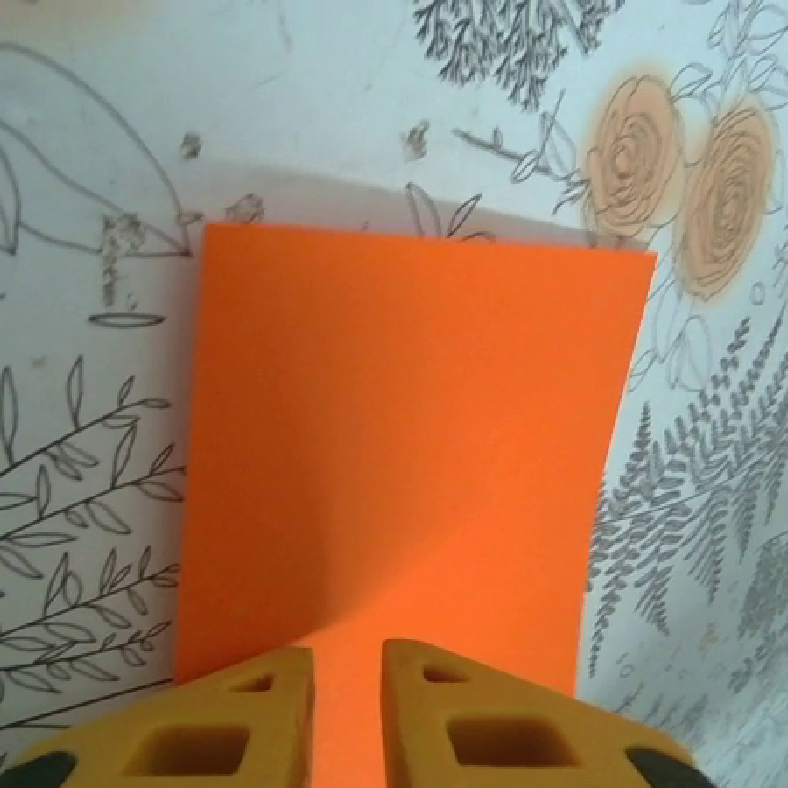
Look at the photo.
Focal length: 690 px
The side offset from the fingertips to the thin bright orange paper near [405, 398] works out to 8 millimetres to the right.
Along the tool axis, the thin bright orange paper sits beyond the tool tip by 19 millimetres.
In the gripper frame, the vertical correction needed to align with the thin bright orange paper is 33 millimetres up.
